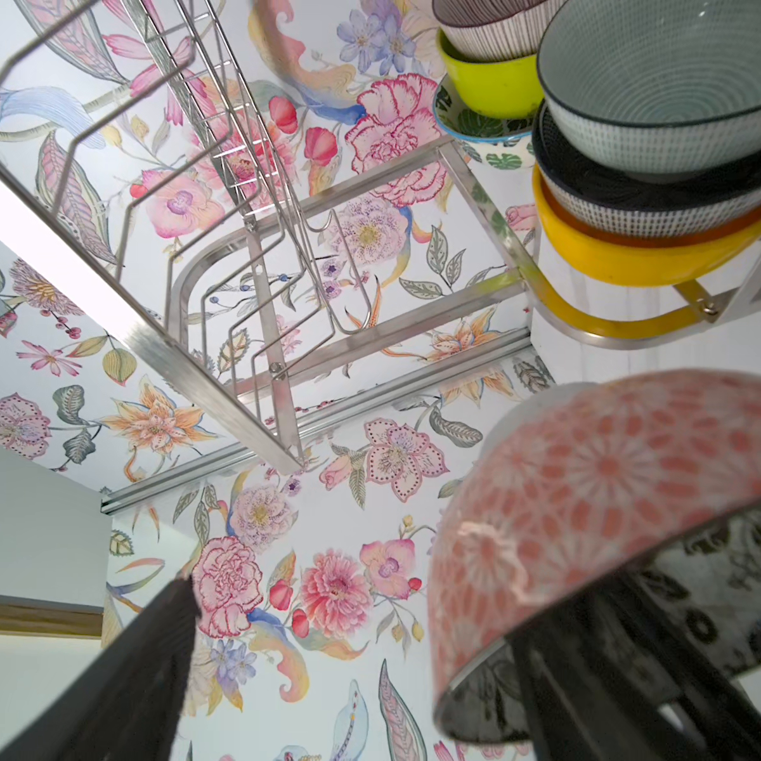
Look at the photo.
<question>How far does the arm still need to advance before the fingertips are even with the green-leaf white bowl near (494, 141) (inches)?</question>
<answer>9.4</answer>
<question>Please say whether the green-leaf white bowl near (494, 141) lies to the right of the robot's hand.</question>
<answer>yes</answer>
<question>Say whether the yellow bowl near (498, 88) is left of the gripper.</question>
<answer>no</answer>
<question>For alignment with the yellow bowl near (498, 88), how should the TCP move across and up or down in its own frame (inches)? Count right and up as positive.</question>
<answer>(3.8, 4.3)</answer>
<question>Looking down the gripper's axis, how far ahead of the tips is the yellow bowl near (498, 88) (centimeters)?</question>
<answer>23.6</answer>
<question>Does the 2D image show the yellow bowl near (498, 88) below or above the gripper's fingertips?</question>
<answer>above</answer>
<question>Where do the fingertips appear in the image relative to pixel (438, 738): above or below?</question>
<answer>above</answer>
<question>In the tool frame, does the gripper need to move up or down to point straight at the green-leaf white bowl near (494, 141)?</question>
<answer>up</answer>
